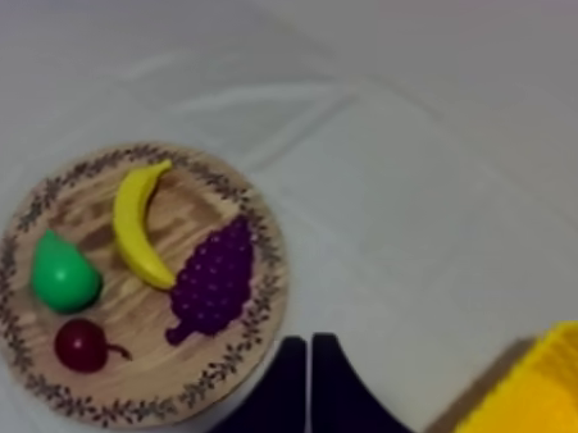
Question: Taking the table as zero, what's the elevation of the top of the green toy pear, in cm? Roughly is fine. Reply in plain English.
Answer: It reaches 5 centimeters.

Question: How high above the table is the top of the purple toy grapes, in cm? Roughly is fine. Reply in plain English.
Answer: Its top is 5 centimeters up.

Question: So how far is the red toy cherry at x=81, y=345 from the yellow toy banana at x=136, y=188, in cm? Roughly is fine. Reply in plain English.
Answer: Approximately 16 centimeters.

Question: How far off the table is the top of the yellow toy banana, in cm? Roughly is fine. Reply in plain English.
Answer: It reaches 4 centimeters.

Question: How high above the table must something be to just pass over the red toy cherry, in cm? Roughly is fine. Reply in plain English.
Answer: Its top is 4 centimeters up.

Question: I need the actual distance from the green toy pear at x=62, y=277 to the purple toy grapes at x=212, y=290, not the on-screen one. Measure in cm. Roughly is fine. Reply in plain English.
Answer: 14 centimeters or so.

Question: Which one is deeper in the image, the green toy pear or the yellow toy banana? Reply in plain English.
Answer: The yellow toy banana, by depth.

